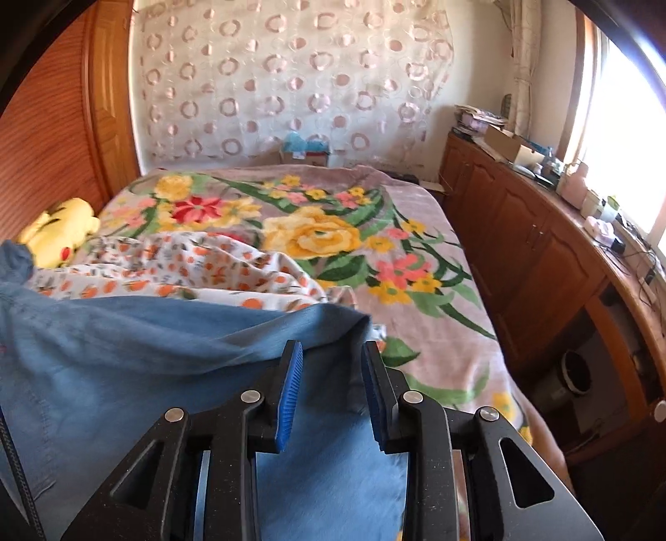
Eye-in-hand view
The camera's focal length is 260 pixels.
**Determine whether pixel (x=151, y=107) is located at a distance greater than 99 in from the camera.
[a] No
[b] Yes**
a

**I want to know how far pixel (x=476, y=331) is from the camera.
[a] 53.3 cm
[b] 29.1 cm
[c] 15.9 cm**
a

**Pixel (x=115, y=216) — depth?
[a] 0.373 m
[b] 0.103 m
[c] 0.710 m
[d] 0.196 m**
c

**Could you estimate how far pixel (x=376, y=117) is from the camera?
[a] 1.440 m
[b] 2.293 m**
a

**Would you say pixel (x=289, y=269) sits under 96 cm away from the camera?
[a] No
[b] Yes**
b

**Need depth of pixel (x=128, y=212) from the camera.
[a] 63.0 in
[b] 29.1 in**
b

